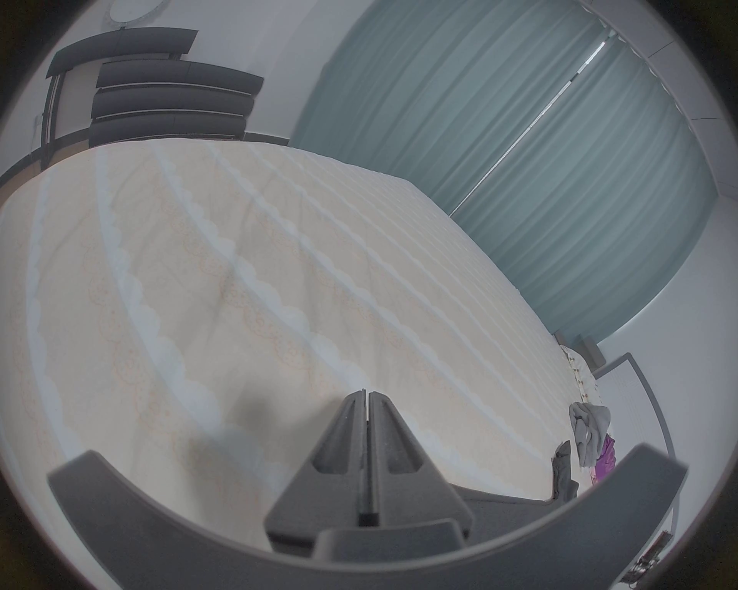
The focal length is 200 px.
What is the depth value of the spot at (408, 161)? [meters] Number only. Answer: 1.268
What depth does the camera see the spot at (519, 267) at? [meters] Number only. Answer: 1.218
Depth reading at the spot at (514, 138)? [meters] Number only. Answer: 0.879
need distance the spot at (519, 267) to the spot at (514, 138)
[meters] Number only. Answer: 0.881
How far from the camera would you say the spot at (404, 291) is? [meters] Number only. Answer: 0.238
